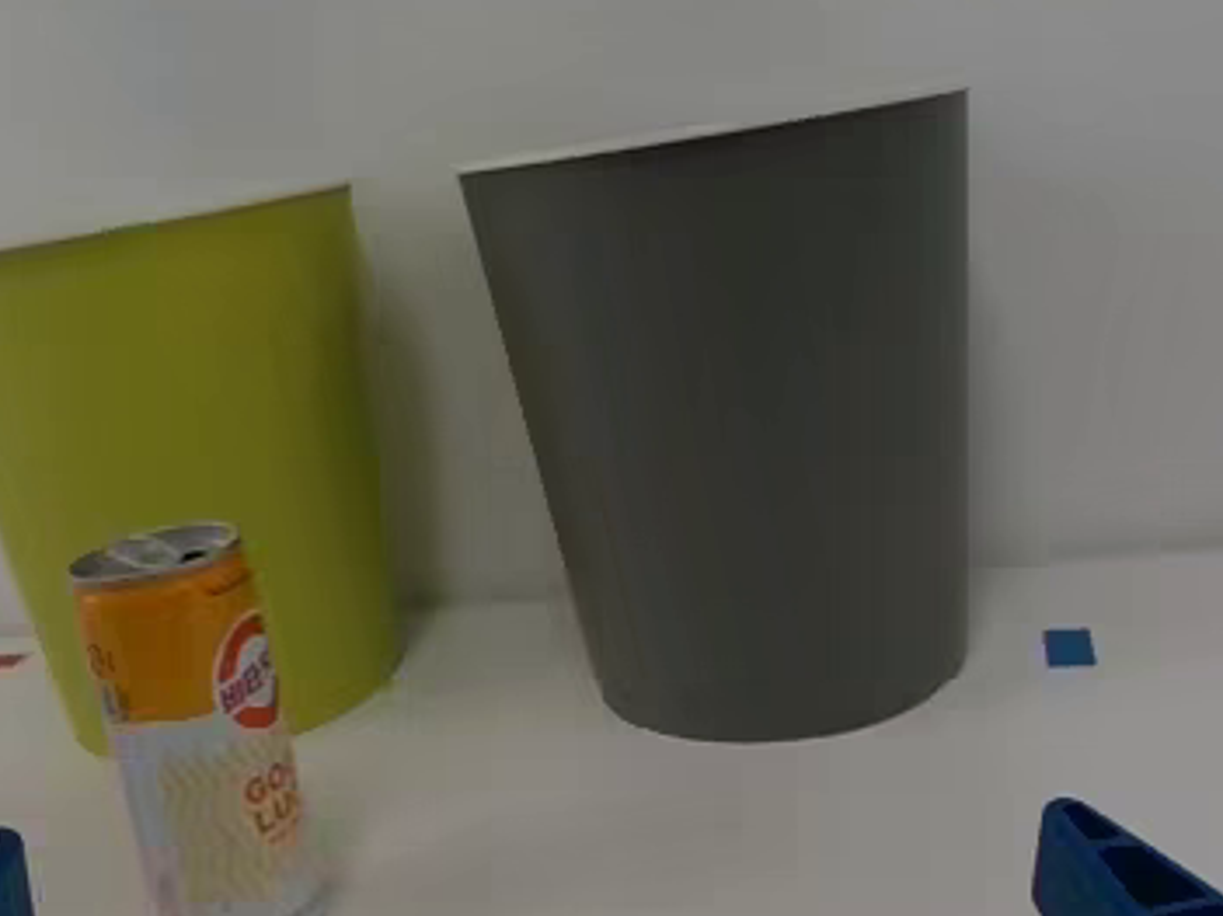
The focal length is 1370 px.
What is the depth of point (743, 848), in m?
0.449
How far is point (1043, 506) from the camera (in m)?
0.654
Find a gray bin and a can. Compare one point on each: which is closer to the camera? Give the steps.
Gray bin: at (747, 423), depth: about 47.8 cm
Can: at (175, 646), depth: about 39.6 cm
Comparison: 39.6 < 47.8
Answer: can
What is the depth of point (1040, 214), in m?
0.614
